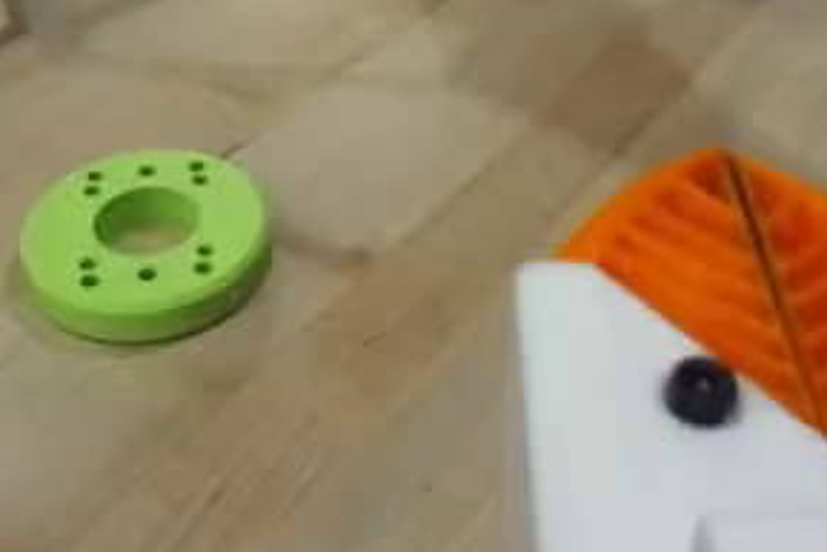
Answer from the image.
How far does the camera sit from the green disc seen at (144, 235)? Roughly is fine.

40 cm.

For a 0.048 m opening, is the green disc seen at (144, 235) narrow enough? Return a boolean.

False

